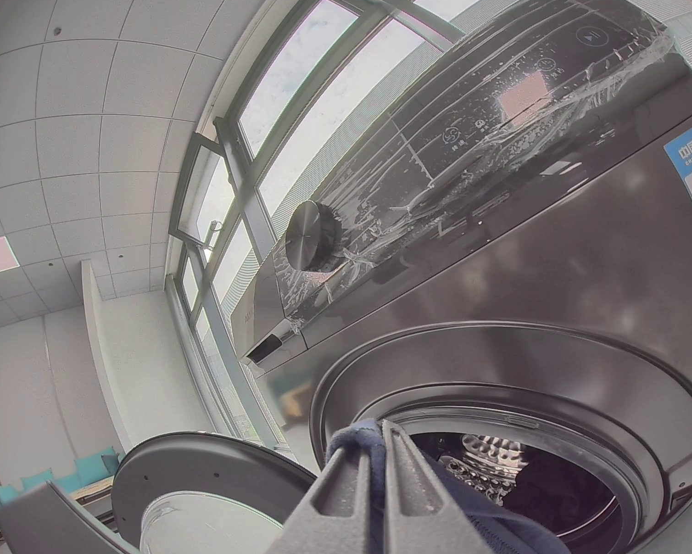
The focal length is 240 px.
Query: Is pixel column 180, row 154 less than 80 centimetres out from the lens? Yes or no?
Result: no
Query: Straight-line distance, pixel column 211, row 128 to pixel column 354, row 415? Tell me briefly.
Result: The distance is about 255.7 centimetres.
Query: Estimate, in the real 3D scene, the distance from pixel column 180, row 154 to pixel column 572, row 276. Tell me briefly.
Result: Estimated: 276.2 centimetres.
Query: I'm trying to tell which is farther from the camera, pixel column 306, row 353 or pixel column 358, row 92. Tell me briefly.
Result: Probably pixel column 358, row 92.
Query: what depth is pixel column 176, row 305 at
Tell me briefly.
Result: 328.5 centimetres from the camera.
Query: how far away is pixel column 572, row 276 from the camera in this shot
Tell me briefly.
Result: I'd estimate 8.8 centimetres.
